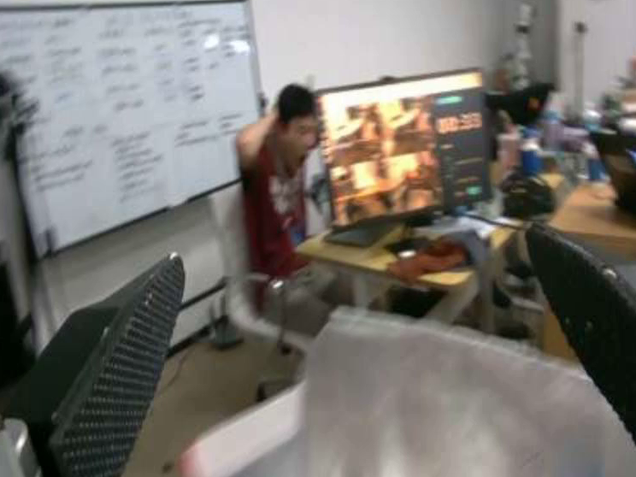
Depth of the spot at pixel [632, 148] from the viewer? Approx. 1262 millimeters.
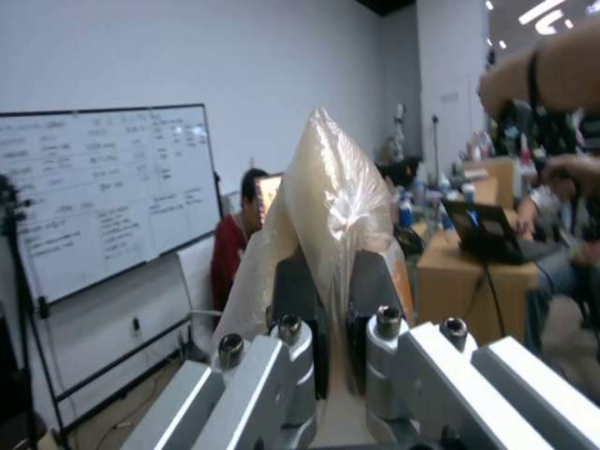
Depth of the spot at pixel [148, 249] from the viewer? Approx. 2318 millimeters.
